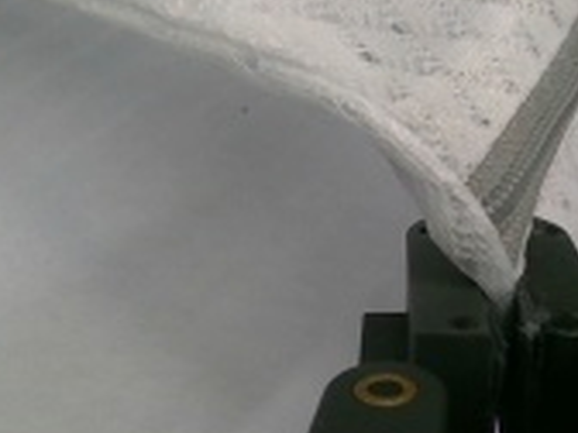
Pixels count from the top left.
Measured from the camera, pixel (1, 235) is 12.8 centimetres away.
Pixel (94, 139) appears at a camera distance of 13.8 centimetres.
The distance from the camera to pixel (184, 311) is 13.0 centimetres.
